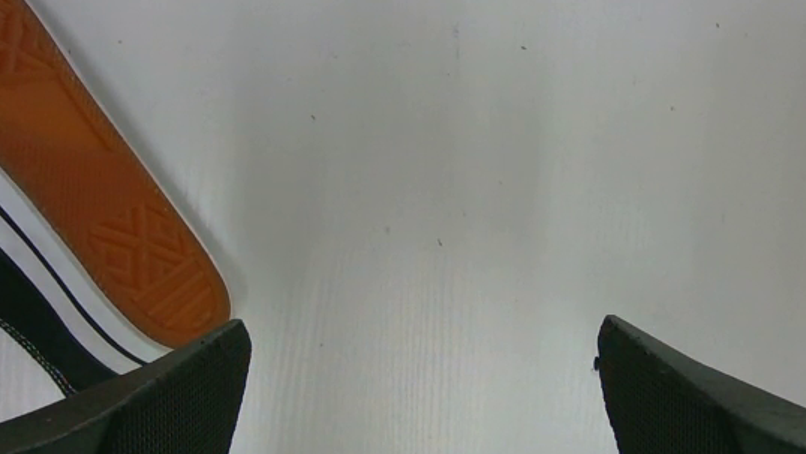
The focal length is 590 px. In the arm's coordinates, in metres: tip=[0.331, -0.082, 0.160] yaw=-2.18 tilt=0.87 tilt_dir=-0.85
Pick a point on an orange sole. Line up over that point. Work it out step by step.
Orange sole: pixel (8, 89)
Spot straight below the gripper: (339, 282)
Error right in the picture ≈ -0.127 m
Error up in the picture ≈ 0.079 m
Picture right, in the arm's axes = (cos(yaw), sin(yaw)) = (cos(-2.18), sin(-2.18)) = (-0.572, -0.820)
Picture up, in the arm's axes = (-sin(yaw), cos(yaw)) = (0.820, -0.572)
Move = error right * picture right + error up * picture up = -0.127 * (-0.572, -0.820) + 0.079 * (0.820, -0.572) = (0.137, 0.059) m
Target = tip + move = (0.331, -0.082) + (0.137, 0.059) = (0.468, -0.023) m
Distance to move = sqrt(0.137^2 + 0.059^2) = 0.149 m
Lined up before the move (within 0.02 m)? 0.149 >= 0.02, so no
